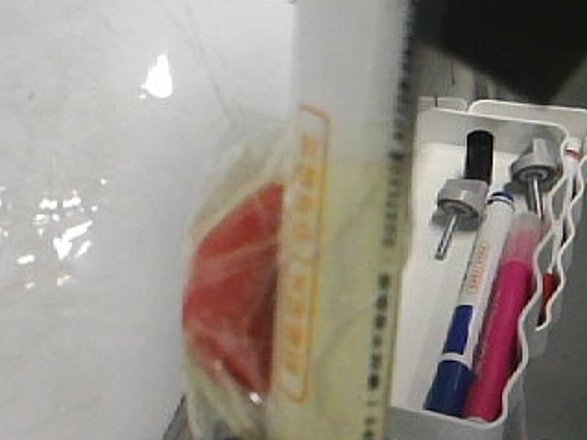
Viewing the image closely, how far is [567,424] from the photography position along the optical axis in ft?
4.305

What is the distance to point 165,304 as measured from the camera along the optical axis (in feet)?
0.731

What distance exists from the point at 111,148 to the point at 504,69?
149 millimetres

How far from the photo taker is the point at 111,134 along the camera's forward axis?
0.234 m

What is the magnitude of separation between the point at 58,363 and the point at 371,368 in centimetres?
11.7

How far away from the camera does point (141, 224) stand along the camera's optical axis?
8.99 inches

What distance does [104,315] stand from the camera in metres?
0.212

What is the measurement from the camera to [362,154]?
3.81 inches

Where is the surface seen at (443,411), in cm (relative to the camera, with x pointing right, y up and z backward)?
(6.3, -8.1, -37.9)

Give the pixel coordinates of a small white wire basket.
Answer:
(545, 309)

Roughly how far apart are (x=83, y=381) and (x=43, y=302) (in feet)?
0.065

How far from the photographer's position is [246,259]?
0.119m

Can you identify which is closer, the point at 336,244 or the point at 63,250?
the point at 336,244

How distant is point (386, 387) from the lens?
0.104 meters

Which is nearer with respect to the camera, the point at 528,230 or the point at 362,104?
the point at 362,104

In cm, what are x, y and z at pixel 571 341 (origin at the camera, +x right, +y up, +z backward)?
(43.7, -19.0, -141.4)

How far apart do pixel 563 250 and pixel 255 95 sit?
25.8cm

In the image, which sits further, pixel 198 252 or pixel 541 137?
pixel 541 137
